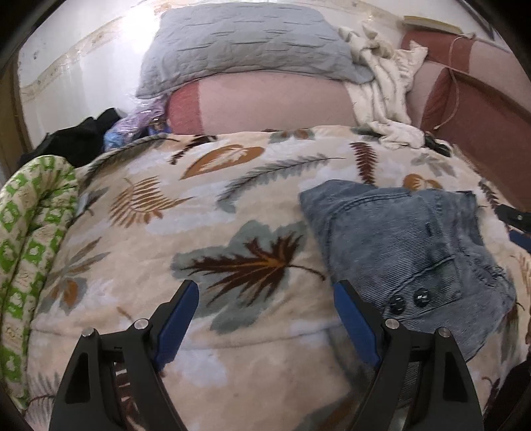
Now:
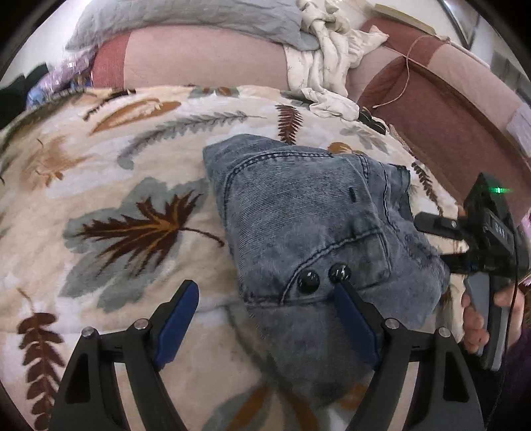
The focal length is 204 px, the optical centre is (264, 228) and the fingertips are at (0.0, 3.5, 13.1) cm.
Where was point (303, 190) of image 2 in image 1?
[392, 229]
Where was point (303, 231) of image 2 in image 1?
[393, 264]
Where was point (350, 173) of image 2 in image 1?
[425, 211]
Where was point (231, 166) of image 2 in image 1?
[330, 212]
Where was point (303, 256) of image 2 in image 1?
[394, 284]
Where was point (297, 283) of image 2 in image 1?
[389, 306]
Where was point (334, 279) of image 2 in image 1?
[417, 302]
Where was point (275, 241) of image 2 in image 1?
[372, 273]
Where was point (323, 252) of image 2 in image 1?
[409, 280]
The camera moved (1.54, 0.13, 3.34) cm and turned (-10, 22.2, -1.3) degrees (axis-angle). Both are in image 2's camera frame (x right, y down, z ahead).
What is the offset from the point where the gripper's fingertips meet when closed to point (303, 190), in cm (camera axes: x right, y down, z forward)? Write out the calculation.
Same point in image 1: (392, 229)
Lens distortion: too large to triangulate
Estimated depth: about 13.4 cm
Right of the camera = (x - centre x) * depth / focal length = (303 - 264) * 13.4 / 204 = 2.6 cm
Down from the camera = (y - centre y) * depth / focal length = (190 - 228) * 13.4 / 204 = -2.5 cm
Offset = (right, down, depth) - fingertips = (2.6, -2.5, 13.4) - (0.0, 3.5, 13.1) = (2.6, -6.0, 0.3) cm
Is that point where the fingertips would close? no
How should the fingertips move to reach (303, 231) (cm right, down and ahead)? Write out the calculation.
Same point in image 1: (393, 264)
Lens distortion: too large to triangulate
Estimated depth: about 12.3 cm
Right of the camera = (x - centre x) * depth / focal length = (303 - 264) * 12.3 / 204 = 2.4 cm
Down from the camera = (y - centre y) * depth / focal length = (231 - 228) * 12.3 / 204 = 0.2 cm
Offset = (right, down, depth) - fingertips = (2.4, 0.2, 12.3) - (0.0, 3.5, 13.1) = (2.4, -3.3, -0.8) cm
Is that point where the fingertips would close? no
